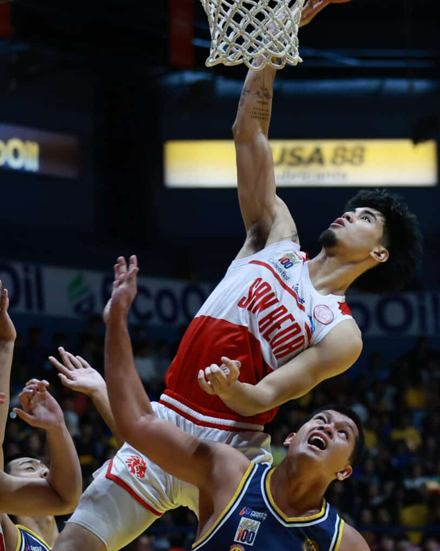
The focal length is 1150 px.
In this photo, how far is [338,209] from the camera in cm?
1935

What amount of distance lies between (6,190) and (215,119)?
3956 millimetres

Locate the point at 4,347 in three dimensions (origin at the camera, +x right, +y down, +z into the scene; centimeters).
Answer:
(-89, 30, 472)

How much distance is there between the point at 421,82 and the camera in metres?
20.1

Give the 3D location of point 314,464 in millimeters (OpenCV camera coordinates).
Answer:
(342, 686, 4163)

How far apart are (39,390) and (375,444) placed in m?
11.0

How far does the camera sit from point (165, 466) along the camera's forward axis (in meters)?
4.16

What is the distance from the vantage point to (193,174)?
19180mm

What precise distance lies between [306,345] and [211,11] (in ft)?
4.84

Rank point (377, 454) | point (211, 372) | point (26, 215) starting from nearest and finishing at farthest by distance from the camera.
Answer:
point (211, 372) < point (377, 454) < point (26, 215)

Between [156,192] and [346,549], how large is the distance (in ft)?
49.5

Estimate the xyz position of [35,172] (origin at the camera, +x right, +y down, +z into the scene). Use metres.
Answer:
(-2.85, -1.59, 17.75)

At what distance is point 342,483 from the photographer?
44.4 ft

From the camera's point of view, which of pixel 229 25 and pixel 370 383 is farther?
pixel 370 383

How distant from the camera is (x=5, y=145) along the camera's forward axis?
17.3 meters

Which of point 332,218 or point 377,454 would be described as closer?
point 377,454

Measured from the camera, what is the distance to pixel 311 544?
412 centimetres

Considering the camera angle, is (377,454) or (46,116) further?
(46,116)

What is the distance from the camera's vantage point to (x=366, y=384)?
53.5 ft

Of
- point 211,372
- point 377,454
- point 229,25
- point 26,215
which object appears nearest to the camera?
point 211,372

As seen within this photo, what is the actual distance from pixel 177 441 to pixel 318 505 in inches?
23.4

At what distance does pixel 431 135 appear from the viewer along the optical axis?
765 inches

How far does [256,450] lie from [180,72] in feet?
48.0
